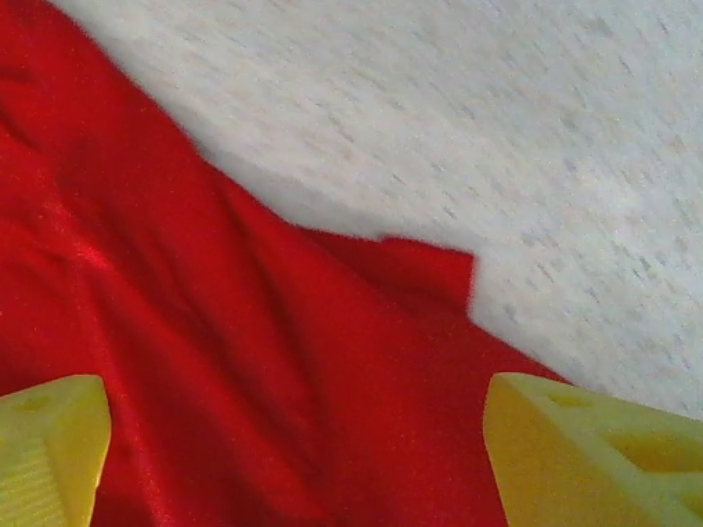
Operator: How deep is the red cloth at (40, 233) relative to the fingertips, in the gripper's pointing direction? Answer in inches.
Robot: Still 5.9 inches.
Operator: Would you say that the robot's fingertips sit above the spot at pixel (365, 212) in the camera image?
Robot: No.
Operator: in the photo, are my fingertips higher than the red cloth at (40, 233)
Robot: No.
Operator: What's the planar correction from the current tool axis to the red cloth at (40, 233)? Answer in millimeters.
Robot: Shift 117 millimeters left and 53 millimeters down.
